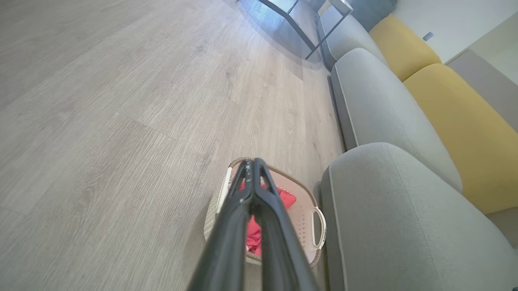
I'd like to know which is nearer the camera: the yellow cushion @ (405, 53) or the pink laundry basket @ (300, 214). The pink laundry basket
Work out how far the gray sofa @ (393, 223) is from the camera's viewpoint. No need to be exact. 501 mm
